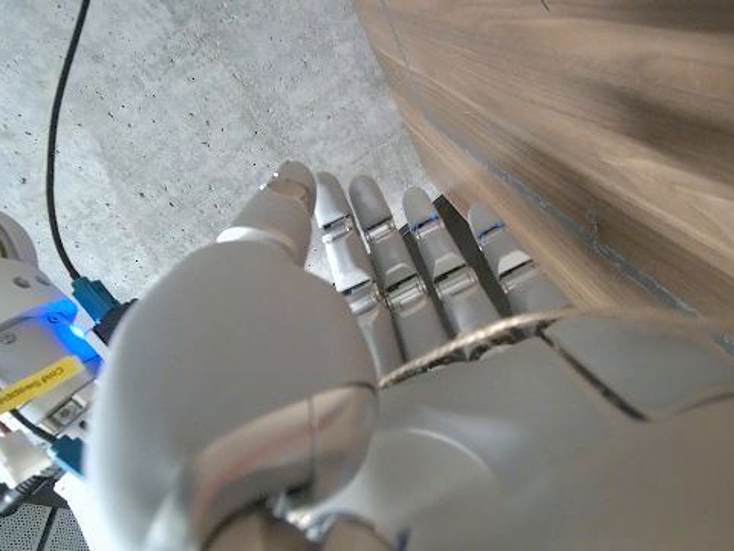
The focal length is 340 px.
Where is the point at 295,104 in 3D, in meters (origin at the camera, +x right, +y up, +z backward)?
(-0.152, 0.344, -0.776)

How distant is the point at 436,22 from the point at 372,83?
435 millimetres

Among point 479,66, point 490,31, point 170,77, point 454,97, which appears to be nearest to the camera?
point 490,31

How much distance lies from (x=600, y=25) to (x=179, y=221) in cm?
88.2

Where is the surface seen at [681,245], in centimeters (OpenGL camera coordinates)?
(20.9, 1.8, -20.9)

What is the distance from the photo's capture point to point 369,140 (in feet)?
2.827

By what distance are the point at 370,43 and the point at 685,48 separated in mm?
695

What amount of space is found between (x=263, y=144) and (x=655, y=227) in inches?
30.17

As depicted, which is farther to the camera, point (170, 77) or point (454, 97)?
point (170, 77)

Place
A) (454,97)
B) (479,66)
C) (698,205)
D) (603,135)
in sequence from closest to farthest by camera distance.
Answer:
(698,205) < (603,135) < (479,66) < (454,97)

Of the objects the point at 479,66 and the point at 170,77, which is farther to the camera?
the point at 170,77

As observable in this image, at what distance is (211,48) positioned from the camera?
2.258 ft

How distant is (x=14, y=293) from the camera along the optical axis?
0.198m

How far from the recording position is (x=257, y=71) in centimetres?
72.6

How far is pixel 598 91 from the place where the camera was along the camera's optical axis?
21.1 centimetres

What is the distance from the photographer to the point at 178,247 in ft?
2.925

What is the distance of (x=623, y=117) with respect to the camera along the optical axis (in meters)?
0.202

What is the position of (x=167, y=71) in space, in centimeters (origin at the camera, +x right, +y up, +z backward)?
(-37.5, 35.5, -69.2)

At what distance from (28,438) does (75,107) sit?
2.346 feet

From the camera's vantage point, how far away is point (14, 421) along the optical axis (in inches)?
7.35

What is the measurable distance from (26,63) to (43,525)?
126.3cm

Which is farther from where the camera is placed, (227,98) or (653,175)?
(227,98)

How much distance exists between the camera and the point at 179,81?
0.705 m
